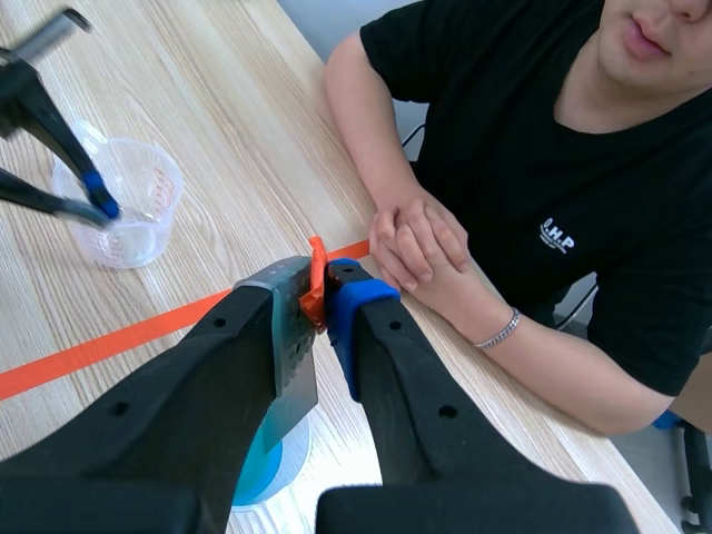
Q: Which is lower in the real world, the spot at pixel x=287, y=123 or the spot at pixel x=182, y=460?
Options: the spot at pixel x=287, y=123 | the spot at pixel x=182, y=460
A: the spot at pixel x=287, y=123
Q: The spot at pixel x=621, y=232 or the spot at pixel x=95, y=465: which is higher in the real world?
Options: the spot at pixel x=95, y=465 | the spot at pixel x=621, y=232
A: the spot at pixel x=95, y=465
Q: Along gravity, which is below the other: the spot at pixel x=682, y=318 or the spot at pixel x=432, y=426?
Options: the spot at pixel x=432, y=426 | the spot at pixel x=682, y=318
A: the spot at pixel x=682, y=318
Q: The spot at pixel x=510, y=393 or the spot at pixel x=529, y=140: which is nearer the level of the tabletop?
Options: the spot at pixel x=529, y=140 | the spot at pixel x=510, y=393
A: the spot at pixel x=510, y=393
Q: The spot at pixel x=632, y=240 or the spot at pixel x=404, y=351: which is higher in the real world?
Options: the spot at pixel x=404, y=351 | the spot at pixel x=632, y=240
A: the spot at pixel x=404, y=351
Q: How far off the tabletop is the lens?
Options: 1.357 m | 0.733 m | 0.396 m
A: 0.396 m
